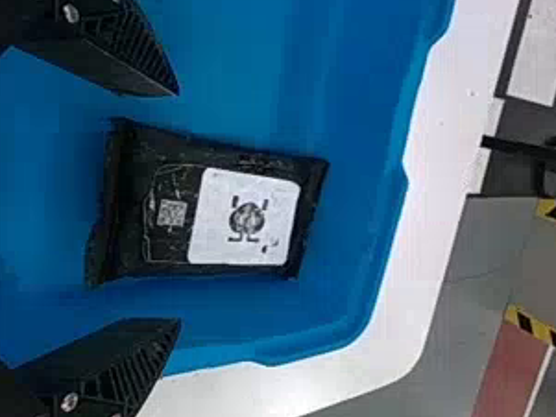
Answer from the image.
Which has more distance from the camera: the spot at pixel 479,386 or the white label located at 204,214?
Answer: the spot at pixel 479,386
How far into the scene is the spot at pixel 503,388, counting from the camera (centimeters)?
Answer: 247.6 cm
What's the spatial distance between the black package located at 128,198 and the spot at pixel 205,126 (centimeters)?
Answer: 6.2 cm
